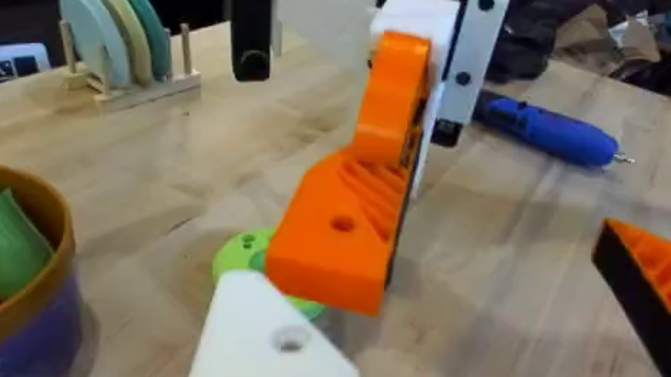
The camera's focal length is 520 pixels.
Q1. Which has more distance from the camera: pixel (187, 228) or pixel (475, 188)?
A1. pixel (475, 188)

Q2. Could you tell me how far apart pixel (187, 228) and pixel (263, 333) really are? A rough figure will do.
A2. 34 cm

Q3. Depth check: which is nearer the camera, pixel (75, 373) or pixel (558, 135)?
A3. pixel (75, 373)

